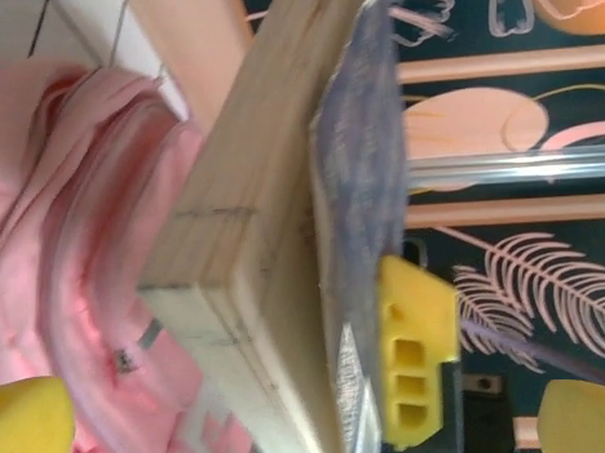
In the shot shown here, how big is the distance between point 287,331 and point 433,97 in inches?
27.90

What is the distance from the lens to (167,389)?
350mm

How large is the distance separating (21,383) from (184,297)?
0.037 metres

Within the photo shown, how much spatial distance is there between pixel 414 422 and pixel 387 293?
0.048 m

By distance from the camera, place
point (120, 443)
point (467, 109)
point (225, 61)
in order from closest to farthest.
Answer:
point (120, 443), point (225, 61), point (467, 109)

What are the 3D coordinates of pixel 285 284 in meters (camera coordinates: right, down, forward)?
(-0.003, 0.010, 0.090)

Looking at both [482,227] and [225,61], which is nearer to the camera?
[225,61]

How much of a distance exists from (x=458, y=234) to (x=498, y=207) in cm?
8.5

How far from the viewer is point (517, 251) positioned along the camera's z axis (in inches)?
33.41

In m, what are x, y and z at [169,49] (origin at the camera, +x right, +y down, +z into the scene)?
(-0.165, -0.220, 0.629)

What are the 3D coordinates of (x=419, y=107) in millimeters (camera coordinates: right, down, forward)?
(175, -178, 764)

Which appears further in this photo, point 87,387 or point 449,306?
point 87,387

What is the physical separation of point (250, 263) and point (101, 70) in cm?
31.7

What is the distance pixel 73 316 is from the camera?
0.948ft

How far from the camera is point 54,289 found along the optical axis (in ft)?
0.919

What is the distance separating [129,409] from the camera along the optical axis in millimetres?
314

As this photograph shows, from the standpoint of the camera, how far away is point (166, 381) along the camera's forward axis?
1.139 feet

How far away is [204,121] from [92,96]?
45.7cm

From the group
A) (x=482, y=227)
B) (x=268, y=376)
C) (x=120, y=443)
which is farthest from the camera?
(x=482, y=227)

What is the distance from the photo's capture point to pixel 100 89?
0.332 metres

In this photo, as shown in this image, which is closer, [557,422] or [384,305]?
[557,422]

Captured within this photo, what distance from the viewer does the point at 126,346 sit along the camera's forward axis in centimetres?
30.9

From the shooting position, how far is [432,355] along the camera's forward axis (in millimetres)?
167
